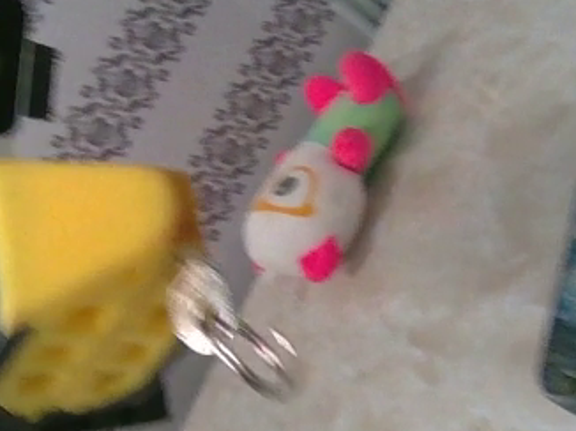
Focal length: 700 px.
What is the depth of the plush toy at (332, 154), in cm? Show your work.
True span: about 19.0 cm
Endpoints: (280, 272), (376, 59)
Apparent span = sqrt((376 - 280)^2 + (272 - 59)^2) = 234 px
Distance = focal length * true span / apparent span = 700 * 19.0 / 234 = 56.8 cm
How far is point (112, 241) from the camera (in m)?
0.129
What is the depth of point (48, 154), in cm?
69.1
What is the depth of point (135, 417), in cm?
19.5
